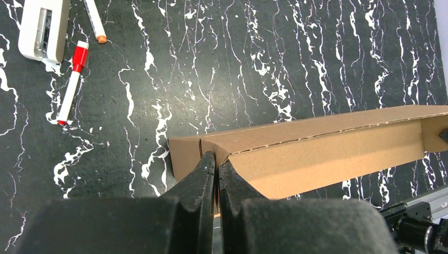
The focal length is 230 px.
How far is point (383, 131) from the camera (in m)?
0.238
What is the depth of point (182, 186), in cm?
8.9
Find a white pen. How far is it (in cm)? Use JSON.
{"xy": [95, 25], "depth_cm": 30.6}
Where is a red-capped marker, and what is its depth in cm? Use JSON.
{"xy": [81, 50], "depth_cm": 29.7}
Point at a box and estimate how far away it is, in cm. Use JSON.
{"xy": [293, 157], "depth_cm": 19.7}
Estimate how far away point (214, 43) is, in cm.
37.3
